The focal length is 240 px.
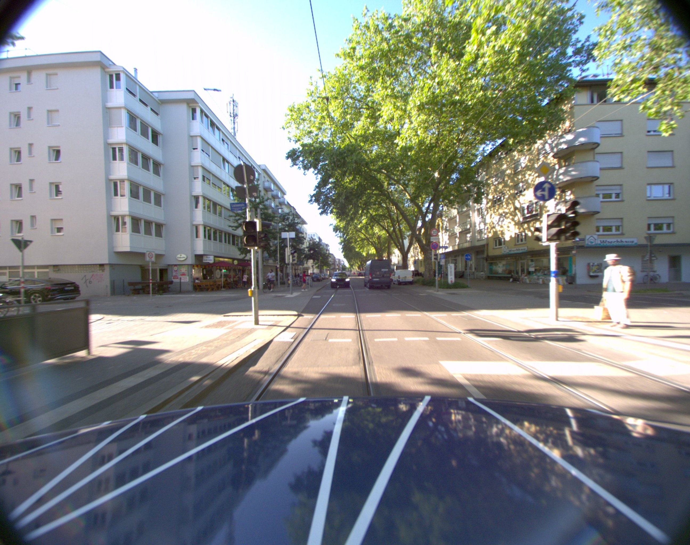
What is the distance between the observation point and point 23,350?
3355 millimetres

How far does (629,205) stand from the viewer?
20.1 metres

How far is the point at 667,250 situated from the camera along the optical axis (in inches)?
791

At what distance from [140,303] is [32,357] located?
1389 cm

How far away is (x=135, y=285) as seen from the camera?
62.2ft

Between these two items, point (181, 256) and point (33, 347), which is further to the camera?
point (181, 256)

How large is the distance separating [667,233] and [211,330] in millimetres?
33479

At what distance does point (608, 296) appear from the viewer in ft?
19.7

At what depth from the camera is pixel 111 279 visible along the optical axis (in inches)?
717

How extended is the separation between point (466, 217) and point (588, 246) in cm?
2223

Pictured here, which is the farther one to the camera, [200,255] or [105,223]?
[200,255]

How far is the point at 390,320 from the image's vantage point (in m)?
8.18

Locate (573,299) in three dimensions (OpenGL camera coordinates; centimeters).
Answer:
(1168, -125, -1245)

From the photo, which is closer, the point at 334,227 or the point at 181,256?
the point at 181,256

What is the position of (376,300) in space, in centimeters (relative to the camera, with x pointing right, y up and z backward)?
(172, -144, -1365)

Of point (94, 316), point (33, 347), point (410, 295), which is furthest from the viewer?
point (410, 295)

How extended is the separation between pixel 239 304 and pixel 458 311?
11208 millimetres

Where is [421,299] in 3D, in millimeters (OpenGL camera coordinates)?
(4423, -1411, -14302)

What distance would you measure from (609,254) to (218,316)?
29151mm

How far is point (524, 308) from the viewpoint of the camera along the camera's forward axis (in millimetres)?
10116

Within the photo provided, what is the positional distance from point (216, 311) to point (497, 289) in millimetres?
19708

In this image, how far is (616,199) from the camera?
66.2 feet

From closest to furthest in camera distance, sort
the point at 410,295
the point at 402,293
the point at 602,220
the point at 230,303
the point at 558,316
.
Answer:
the point at 558,316, the point at 230,303, the point at 410,295, the point at 402,293, the point at 602,220
